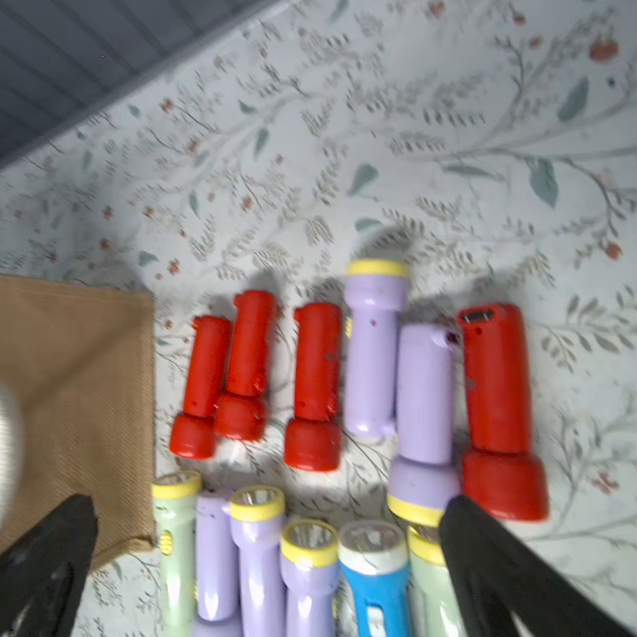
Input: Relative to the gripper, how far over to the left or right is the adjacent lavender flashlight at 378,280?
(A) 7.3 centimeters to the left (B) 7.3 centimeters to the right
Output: (B)
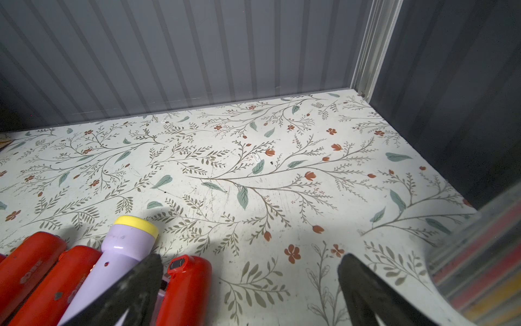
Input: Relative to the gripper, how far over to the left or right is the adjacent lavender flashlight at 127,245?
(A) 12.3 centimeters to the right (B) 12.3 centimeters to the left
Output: (B)
